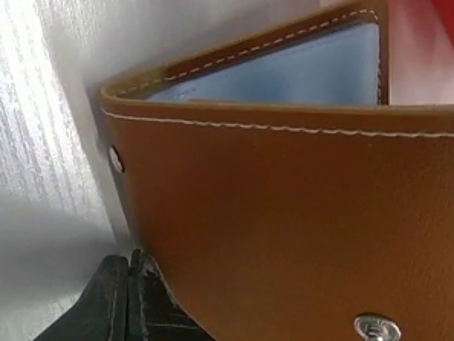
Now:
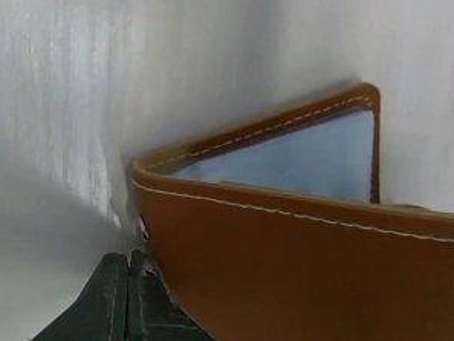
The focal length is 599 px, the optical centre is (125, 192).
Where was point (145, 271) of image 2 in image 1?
on the gripper
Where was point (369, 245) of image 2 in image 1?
moved
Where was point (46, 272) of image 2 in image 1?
out of view
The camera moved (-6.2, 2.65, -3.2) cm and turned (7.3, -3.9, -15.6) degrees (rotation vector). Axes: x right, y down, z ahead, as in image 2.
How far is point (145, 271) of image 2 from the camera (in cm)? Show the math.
Match in image 1: it moves with the camera, so can't triangulate
Depth by eye ~ 12.8 cm
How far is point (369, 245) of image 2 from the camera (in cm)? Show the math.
Match in image 1: it moved, so can't triangulate
Depth by eye ~ 10.7 cm
